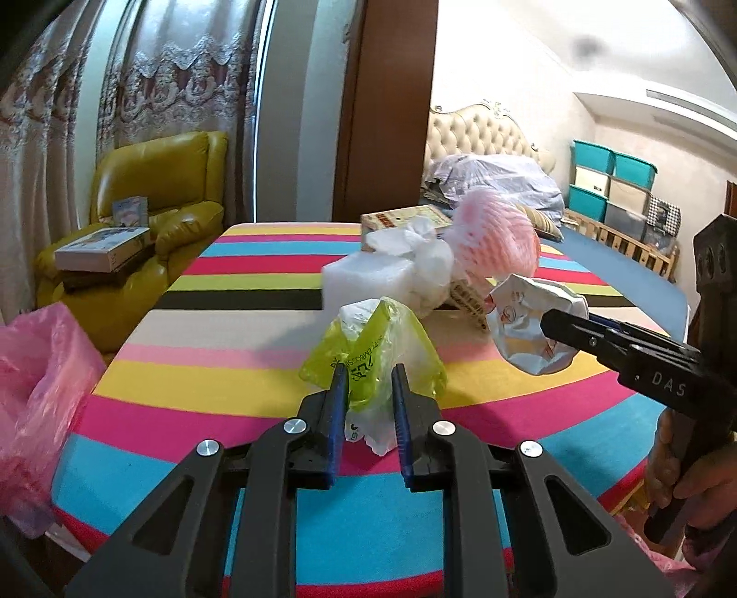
Of the spot at pixel (236,410) and the spot at pixel (340,399), the one in front from the camera's view is the spot at pixel (340,399).
Comparing the spot at pixel (347,98) with the spot at pixel (146,190), the object at greater depth is the spot at pixel (146,190).
The camera depth at the spot at pixel (513,219) is 0.229 m.
From where the picture was taken, the spot at pixel (209,284) is about 0.309 m away.
The spot at pixel (495,127) sits 1.964 m from the camera.
